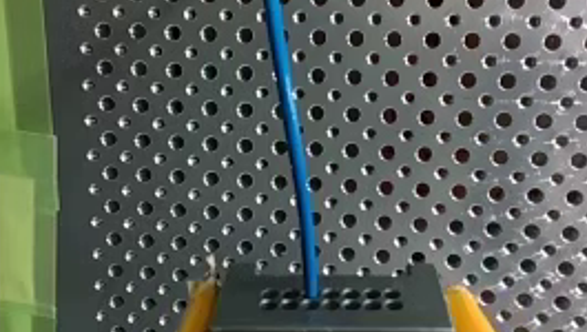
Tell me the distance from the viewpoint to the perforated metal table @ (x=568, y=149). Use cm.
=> approx. 34.9 centimetres
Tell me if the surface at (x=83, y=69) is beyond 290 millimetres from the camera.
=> yes
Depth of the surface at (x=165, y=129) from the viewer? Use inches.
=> approx. 15.1 inches
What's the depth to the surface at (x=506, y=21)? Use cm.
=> approx. 34.3 centimetres
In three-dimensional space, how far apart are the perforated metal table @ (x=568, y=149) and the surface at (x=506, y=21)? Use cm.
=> approx. 7.5 centimetres
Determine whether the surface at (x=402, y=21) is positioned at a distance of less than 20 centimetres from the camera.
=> no
